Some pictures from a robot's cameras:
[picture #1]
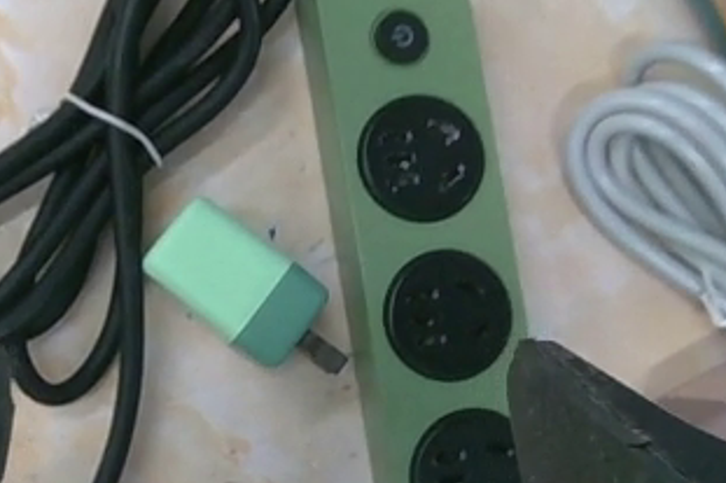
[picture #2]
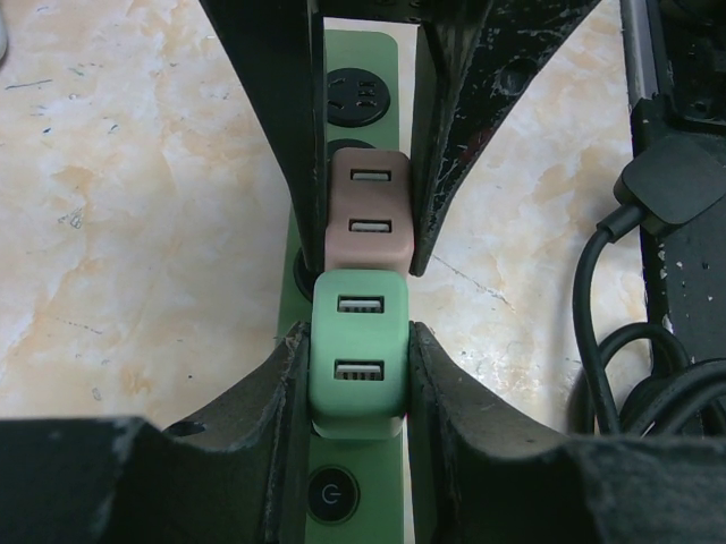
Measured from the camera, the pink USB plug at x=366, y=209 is 5.6 inches away.
